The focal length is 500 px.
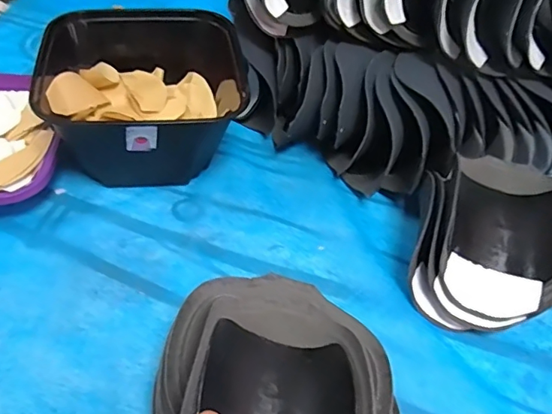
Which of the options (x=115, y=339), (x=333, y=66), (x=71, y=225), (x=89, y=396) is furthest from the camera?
(x=333, y=66)

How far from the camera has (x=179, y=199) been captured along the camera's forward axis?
46.6cm

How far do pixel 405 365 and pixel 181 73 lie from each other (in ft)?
1.18

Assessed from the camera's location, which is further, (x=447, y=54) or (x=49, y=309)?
(x=447, y=54)

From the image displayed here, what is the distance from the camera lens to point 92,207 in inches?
17.41

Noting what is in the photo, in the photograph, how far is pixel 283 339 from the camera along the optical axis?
347 mm

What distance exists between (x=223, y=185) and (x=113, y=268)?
5.33 inches

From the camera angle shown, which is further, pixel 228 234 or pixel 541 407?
pixel 228 234

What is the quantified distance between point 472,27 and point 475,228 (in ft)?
0.61

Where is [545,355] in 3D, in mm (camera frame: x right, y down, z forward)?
(200, 112, 410)

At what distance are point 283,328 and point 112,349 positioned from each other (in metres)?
0.13

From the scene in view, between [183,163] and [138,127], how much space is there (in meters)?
0.07

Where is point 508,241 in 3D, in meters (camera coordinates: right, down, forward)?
(0.177, 0.027, 0.421)

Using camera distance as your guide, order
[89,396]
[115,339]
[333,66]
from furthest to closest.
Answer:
[333,66] > [115,339] > [89,396]

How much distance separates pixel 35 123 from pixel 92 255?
0.17 m

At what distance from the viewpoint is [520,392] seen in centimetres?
38.3

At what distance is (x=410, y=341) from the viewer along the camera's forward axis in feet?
1.26

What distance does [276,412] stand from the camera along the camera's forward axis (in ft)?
0.98

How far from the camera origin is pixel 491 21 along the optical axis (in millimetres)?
487

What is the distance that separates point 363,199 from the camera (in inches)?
19.76

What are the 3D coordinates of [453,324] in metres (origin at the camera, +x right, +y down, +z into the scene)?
(0.135, 0.092, 0.411)

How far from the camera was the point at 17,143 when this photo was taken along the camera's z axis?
1.536ft
